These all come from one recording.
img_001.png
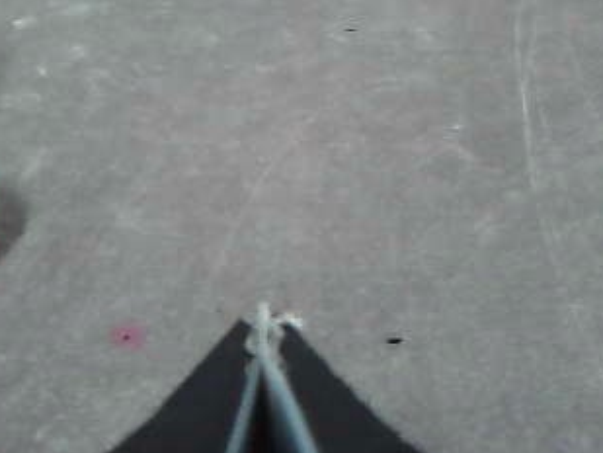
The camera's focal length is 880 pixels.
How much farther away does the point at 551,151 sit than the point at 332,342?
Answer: 9.4 cm
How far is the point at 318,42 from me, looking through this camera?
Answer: 47.0 cm
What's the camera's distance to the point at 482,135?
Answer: 39.8 cm
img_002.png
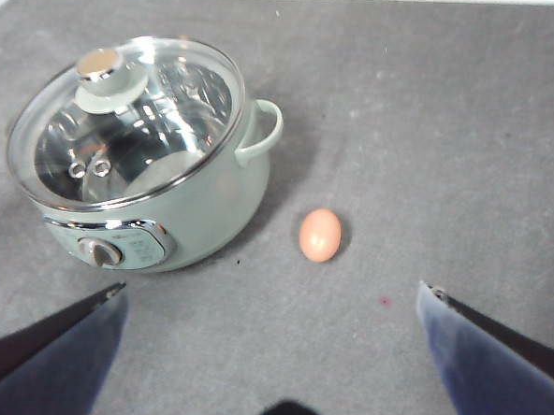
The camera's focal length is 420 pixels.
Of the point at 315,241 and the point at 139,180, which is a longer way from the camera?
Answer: The point at 139,180
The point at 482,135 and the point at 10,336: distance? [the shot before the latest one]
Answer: 22.1 cm
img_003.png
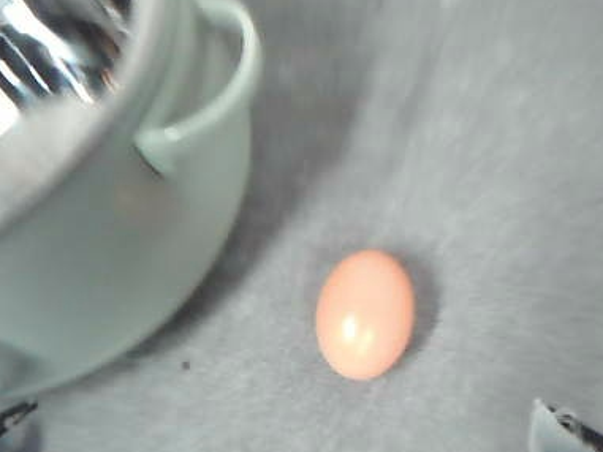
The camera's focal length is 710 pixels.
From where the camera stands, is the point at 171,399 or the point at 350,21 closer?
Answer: The point at 171,399
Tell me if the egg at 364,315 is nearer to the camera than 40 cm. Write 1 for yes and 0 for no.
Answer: 1
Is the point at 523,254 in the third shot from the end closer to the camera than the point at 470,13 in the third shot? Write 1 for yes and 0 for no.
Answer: 1
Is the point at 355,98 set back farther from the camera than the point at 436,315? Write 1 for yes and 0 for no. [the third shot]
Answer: 1
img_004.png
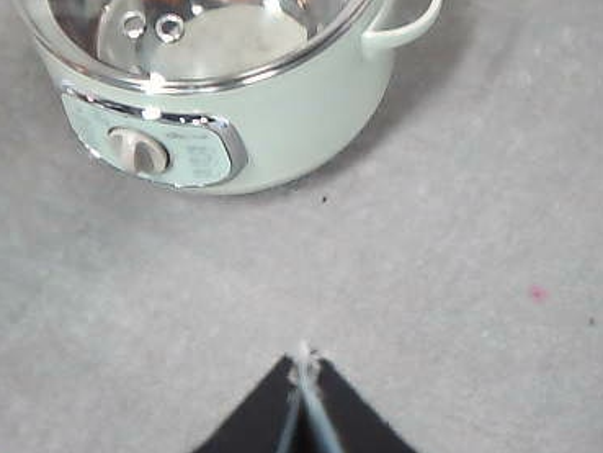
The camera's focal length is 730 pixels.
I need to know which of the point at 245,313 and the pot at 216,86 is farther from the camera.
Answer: The point at 245,313
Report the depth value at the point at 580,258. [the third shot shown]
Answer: 32.5 cm
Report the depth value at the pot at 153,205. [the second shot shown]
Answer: 36.2 cm
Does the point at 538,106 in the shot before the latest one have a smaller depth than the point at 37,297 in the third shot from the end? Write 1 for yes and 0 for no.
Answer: 1
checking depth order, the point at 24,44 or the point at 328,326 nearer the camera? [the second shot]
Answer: The point at 328,326
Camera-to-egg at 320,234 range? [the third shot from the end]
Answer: 41.9 cm
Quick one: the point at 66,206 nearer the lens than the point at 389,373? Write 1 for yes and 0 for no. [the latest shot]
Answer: 0
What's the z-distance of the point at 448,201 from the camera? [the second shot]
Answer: 45.3 cm
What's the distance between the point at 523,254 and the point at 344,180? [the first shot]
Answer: 7.9 cm
